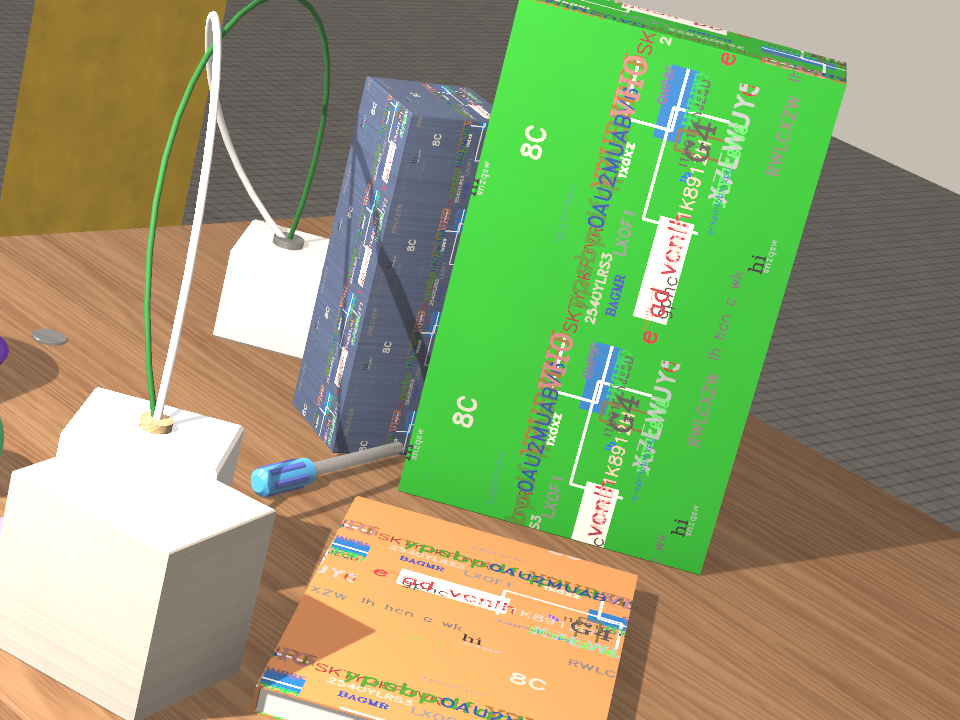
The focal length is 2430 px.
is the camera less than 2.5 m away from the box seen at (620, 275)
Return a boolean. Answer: True
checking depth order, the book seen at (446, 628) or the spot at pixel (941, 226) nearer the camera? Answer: The book seen at (446, 628)
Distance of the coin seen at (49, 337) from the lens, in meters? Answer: 1.54 m
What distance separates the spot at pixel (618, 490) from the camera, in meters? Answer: 1.43 m
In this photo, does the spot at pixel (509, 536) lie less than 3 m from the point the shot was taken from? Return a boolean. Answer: True
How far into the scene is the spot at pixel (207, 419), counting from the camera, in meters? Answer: 1.29 m
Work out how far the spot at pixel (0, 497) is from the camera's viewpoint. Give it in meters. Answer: 1.32 m
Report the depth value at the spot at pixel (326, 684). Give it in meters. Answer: 1.18 m
